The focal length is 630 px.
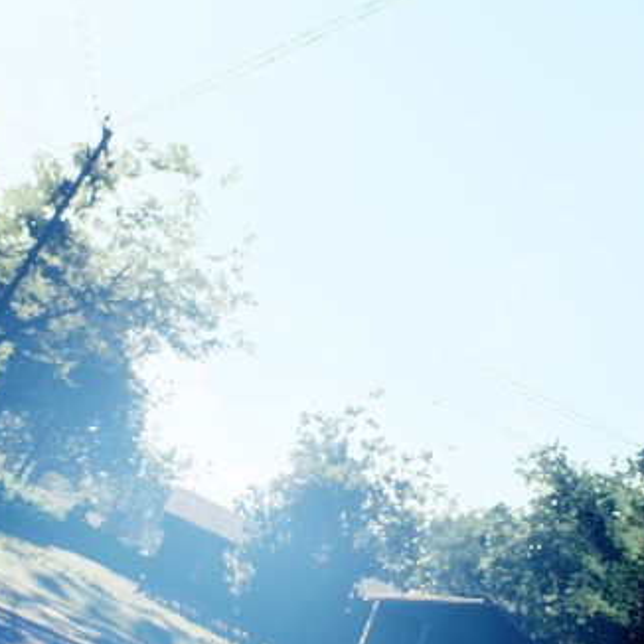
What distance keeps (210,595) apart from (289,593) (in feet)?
62.4

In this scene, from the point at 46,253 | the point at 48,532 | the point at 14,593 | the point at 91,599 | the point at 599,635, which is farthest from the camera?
the point at 599,635

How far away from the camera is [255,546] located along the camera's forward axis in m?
13.9

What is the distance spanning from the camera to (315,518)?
1470cm

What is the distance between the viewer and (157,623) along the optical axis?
19664 millimetres

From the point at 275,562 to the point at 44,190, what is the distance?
487 inches

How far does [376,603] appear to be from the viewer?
27.2 m

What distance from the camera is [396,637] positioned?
31635 millimetres

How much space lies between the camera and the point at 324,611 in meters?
13.9

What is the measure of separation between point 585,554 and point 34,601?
73.1 meters

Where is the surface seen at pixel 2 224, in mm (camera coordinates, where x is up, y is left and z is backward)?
(3003, 10320, -20154)

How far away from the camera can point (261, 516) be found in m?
14.6

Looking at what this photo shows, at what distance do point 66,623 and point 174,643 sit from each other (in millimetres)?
6018

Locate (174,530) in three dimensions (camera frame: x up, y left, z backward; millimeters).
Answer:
(-10873, 7662, -30750)

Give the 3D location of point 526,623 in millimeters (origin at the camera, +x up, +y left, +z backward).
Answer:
(-37636, -25085, -75860)

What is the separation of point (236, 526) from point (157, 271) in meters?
15.7

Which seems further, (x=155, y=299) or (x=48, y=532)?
(x=48, y=532)

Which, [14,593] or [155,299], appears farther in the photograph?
[155,299]

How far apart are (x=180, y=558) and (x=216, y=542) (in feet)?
6.55

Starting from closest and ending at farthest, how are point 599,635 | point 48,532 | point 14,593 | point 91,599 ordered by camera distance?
point 14,593, point 91,599, point 48,532, point 599,635

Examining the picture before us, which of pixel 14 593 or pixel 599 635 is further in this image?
pixel 599 635

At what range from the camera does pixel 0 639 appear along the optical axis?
30.6 ft

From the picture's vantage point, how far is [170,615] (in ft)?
76.7
